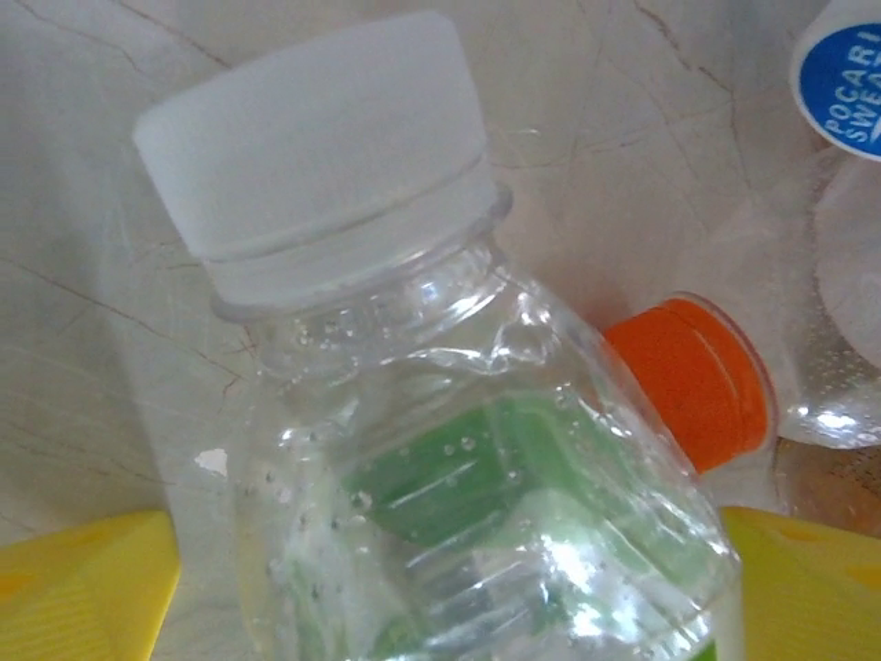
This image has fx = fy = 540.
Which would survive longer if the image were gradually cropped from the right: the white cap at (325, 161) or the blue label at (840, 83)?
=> the white cap
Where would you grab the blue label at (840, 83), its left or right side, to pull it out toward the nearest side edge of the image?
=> right
